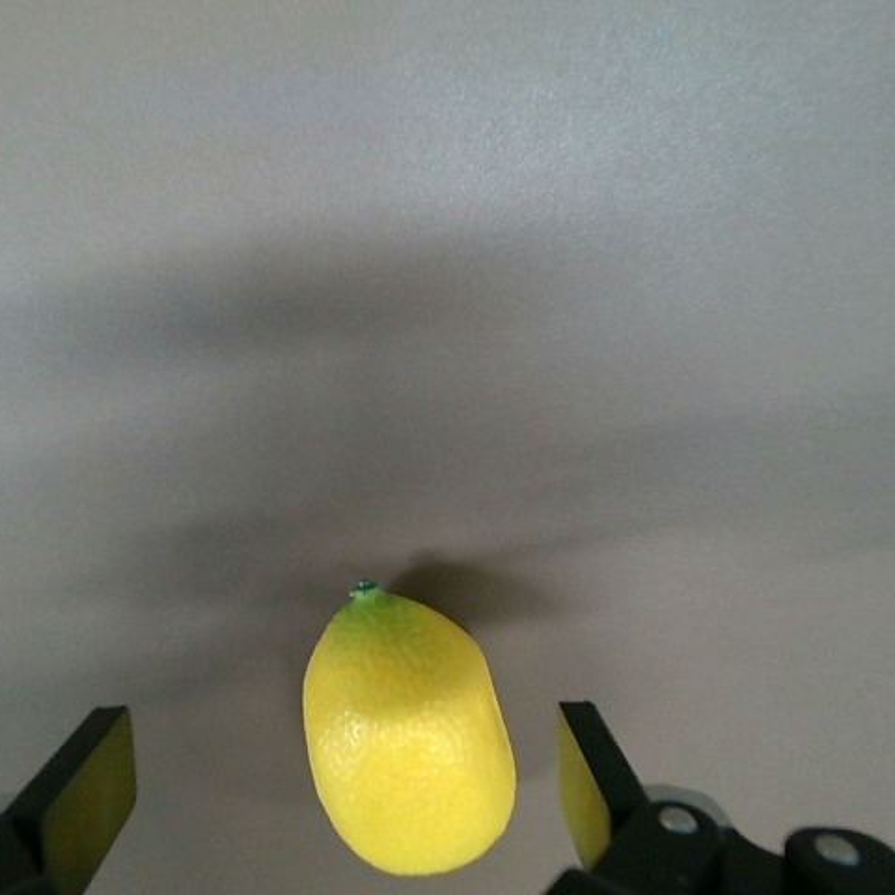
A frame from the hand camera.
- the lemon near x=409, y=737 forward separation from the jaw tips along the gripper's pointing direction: 0.03 m
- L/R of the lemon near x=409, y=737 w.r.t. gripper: Right
